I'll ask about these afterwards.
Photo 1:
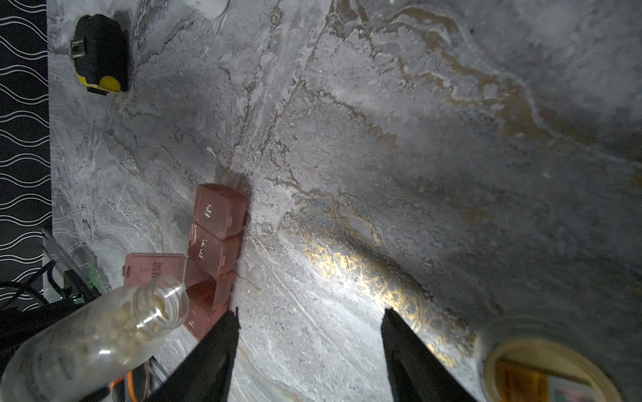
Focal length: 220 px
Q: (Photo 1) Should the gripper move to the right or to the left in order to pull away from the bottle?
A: Right.
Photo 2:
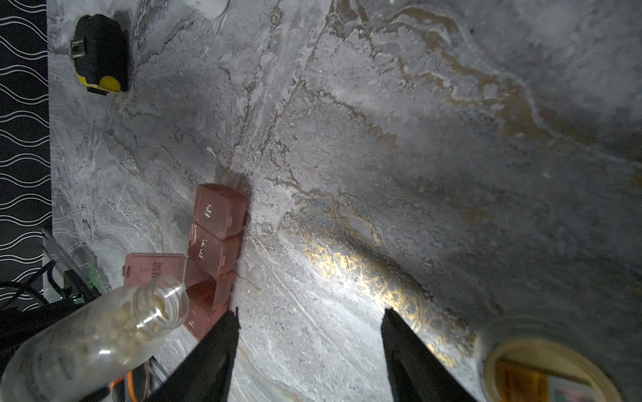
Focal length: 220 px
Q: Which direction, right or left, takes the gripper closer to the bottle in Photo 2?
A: Left.
